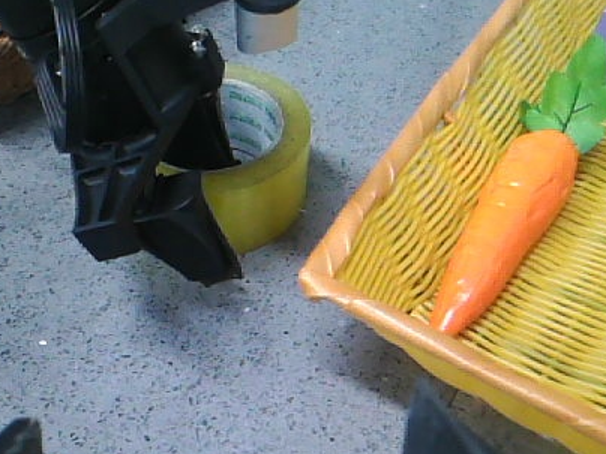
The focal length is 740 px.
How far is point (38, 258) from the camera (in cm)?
39.9
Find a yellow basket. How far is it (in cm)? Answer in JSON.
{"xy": [582, 352], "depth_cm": 34.0}
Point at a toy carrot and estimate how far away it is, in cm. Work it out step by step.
Location: (528, 185)
Edges: (494, 168), (561, 207)
Apparent size = sqrt((561 - 494)^2 + (207 - 168)^2) = 78 px
True size ≈ 3.7 cm
Distance from the camera = focal length * true size / apparent size = 740 * 3.7 / 78 = 35.1 cm
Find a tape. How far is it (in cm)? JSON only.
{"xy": [255, 198], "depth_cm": 37.0}
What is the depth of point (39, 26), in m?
0.287
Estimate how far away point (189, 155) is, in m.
0.370
